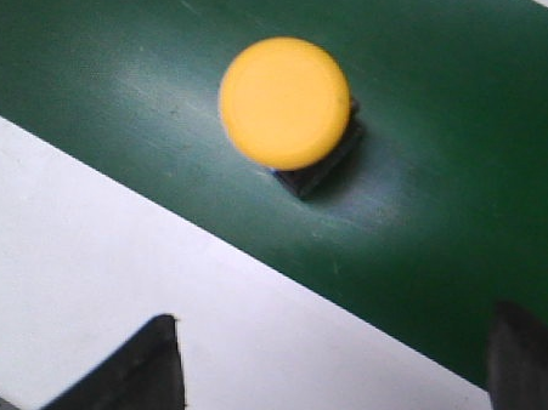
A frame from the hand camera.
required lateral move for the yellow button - Left.
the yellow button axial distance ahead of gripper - 6.5 cm.
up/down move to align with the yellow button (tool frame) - 4.0 cm up.
